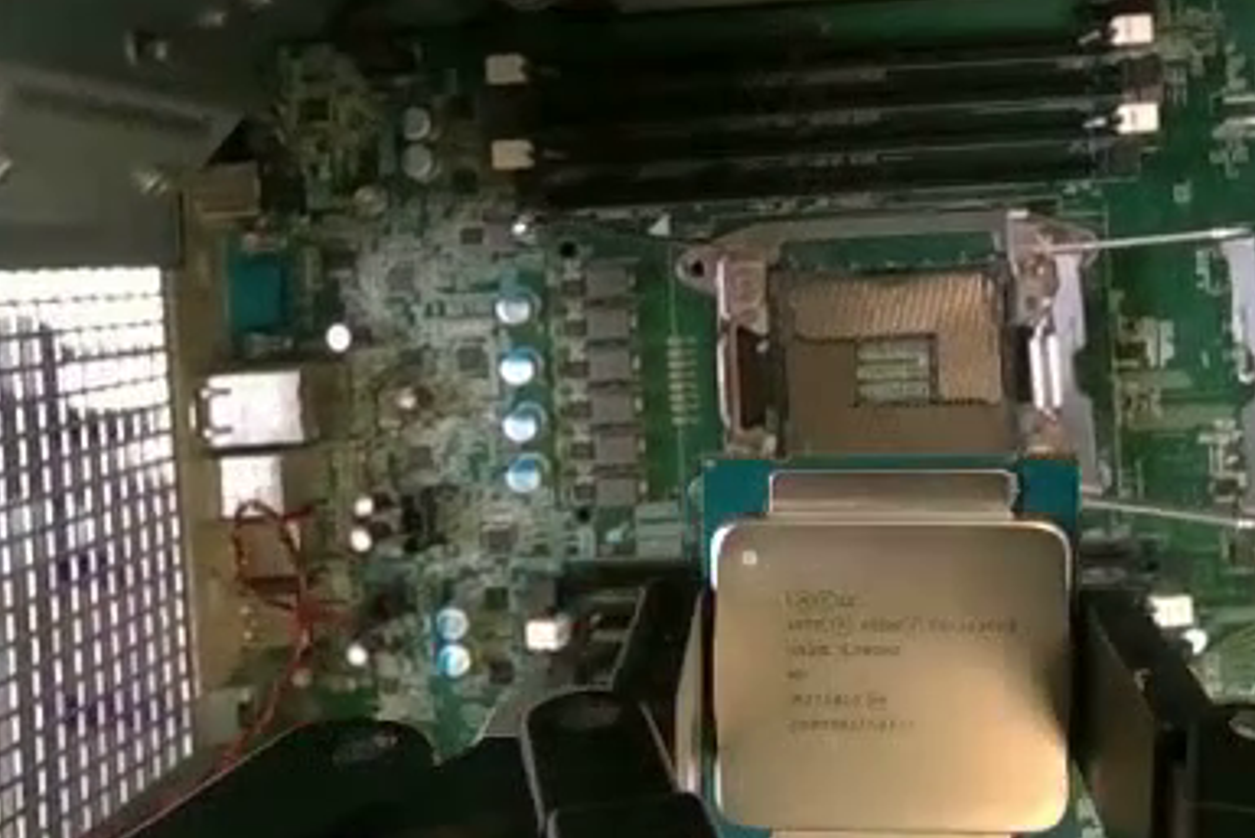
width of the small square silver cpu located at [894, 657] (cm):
3.8
